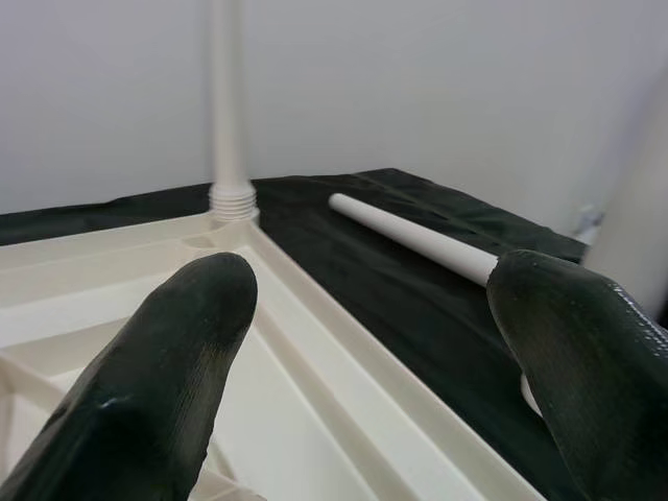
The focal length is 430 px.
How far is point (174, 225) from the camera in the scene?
0.415m

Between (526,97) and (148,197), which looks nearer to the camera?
(148,197)

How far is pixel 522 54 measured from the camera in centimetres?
78.8

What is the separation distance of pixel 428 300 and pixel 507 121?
0.589m

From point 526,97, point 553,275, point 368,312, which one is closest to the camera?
point 553,275

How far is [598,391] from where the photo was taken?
2.52 inches

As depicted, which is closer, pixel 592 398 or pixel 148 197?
pixel 592 398

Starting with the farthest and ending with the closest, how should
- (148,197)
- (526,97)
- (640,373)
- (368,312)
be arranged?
(526,97)
(148,197)
(368,312)
(640,373)

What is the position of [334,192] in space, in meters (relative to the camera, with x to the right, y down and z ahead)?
(-0.003, -0.082, 0.624)

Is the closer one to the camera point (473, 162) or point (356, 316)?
point (356, 316)

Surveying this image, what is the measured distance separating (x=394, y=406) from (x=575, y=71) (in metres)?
0.885

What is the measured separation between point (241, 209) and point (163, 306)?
1.241ft

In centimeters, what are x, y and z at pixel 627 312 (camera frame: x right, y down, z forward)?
(4.7, 1.1, 6.6)

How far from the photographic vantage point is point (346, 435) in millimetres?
249

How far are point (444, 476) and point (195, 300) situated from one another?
0.206m

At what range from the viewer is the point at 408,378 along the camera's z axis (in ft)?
0.919

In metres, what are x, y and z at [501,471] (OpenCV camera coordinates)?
(0.089, 0.121, 0.222)

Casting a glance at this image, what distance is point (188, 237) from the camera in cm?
41.9

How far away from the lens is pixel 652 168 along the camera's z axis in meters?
0.198

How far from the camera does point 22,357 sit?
0.910ft

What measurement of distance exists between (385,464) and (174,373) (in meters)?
0.204

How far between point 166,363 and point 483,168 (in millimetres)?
868

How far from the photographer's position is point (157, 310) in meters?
0.070
